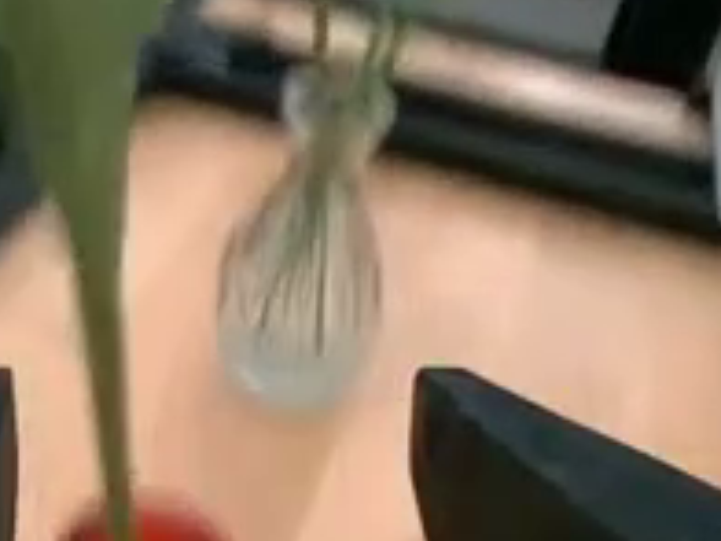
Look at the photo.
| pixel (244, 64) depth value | 65.2 cm. |
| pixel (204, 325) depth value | 46.2 cm. |
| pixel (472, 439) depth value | 10.0 cm. |
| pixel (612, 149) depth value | 64.2 cm. |
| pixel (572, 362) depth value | 49.5 cm. |
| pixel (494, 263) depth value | 54.7 cm. |
